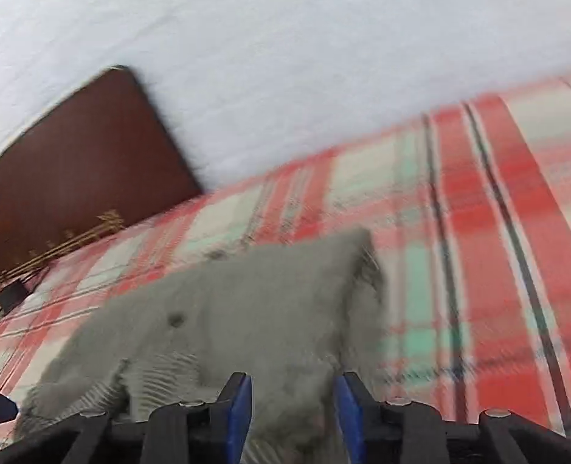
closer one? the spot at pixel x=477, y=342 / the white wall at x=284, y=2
Should be the spot at pixel x=477, y=342.
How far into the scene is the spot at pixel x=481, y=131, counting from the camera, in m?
It's about 0.410 m away.
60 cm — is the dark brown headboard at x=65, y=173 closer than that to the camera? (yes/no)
No.
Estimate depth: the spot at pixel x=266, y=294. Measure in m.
Depth: 0.267 m.
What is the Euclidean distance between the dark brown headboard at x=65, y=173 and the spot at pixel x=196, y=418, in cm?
I get 75.8 cm.
